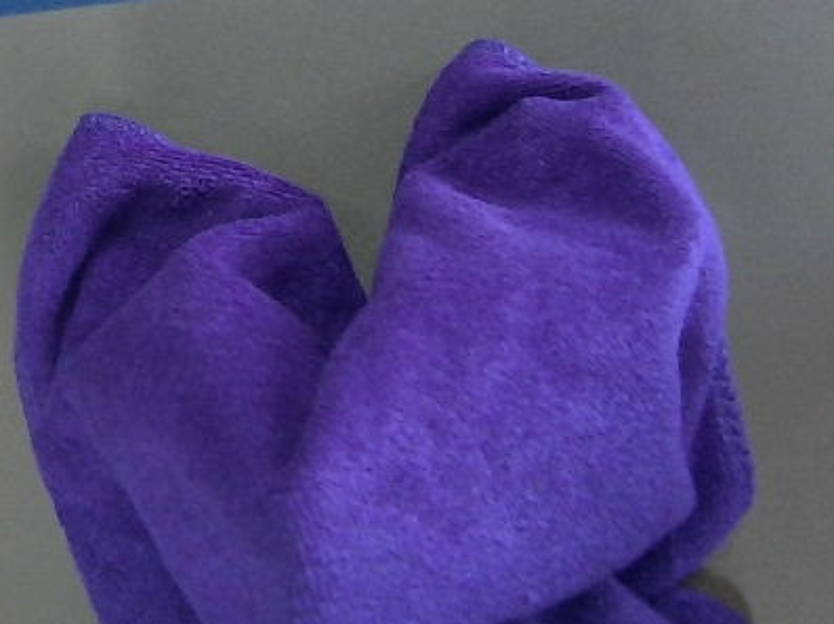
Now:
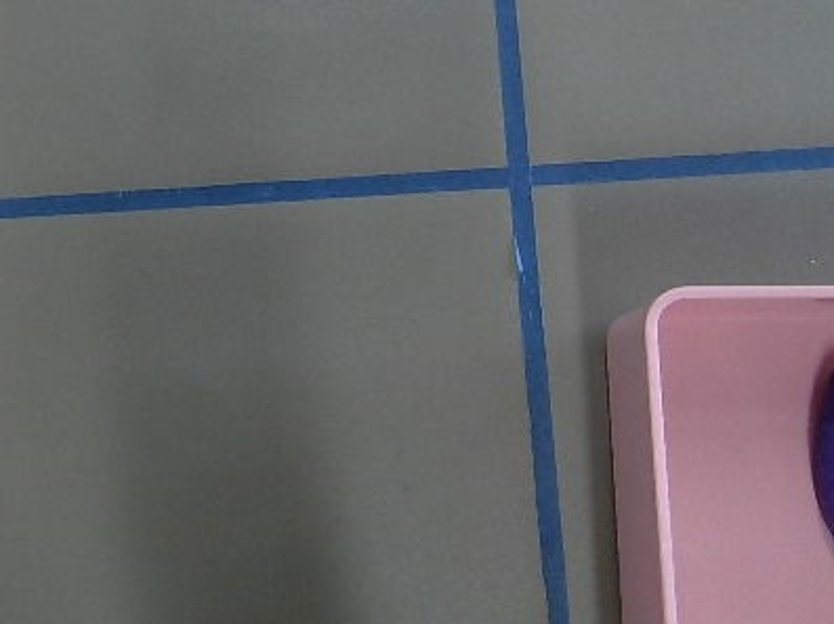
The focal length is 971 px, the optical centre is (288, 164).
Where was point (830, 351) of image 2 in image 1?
out of view
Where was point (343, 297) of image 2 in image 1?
[709, 126]
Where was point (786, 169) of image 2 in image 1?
out of view
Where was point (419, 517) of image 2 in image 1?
out of view
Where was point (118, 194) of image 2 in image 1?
out of view
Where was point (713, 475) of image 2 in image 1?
out of view
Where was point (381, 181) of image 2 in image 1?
out of view
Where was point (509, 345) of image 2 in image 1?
out of view
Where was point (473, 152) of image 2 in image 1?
out of view
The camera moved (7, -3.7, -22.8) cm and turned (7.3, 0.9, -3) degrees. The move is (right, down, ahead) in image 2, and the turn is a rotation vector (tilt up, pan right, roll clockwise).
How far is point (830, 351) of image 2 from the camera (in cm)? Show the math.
Same point in image 1: out of view, so can't triangulate
Depth by eye ~ 43.3 cm
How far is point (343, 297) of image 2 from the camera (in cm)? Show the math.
Same point in image 1: (709, 126)
Lens distortion: small
Without the rotation = (709, 126) rotated by (-7.3, -0.9, 3) degrees = (691, 271)
Shift in x = 691 - 343 = 348 px
Pixels from centre = 691 - 288 = 403 px
Depth = (focal length * move right - pixels from centre * move ahead) / shift = (971 * 7 - 403 * (-22.8)) / 348 = (6797 - (-9188.4)) / 348 = 15985.4 / 348 = 45.9 cm
